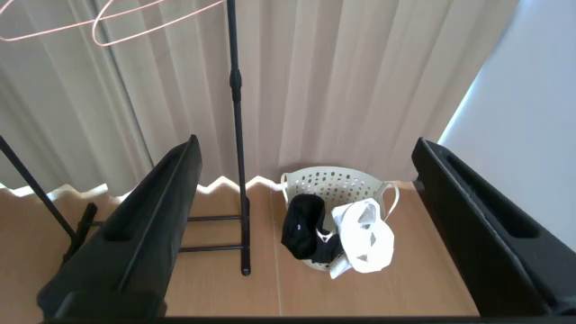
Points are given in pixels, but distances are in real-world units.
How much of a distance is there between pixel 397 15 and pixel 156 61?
880 millimetres

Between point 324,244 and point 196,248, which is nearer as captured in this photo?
point 324,244

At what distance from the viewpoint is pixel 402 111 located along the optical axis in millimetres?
1344

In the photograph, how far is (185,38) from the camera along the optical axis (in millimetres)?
1013

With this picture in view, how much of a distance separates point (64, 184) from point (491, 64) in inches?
80.43

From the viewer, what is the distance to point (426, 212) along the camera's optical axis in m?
1.601

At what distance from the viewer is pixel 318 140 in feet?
4.709

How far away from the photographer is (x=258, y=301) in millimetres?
1202

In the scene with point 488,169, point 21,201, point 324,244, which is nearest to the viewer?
point 324,244

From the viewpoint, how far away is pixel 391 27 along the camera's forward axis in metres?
1.046

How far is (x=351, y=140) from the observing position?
4.802ft

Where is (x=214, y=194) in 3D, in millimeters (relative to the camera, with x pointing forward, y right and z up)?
(1580, -386, -173)

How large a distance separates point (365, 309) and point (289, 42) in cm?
110.2

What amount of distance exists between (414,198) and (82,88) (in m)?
1.687

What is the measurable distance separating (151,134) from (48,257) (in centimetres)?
71.3

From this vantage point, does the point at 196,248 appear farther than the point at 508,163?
Yes

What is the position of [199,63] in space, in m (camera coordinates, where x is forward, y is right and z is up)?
(1.093, -0.326, 0.374)

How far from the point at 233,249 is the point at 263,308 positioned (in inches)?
11.64

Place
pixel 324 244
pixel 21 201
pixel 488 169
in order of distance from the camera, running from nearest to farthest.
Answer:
pixel 324 244, pixel 488 169, pixel 21 201

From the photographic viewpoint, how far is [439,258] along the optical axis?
139.9cm

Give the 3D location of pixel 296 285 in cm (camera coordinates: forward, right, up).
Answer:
(125.9, 4.6, -53.1)

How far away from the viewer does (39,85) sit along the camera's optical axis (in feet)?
3.471

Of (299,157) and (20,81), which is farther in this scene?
(299,157)
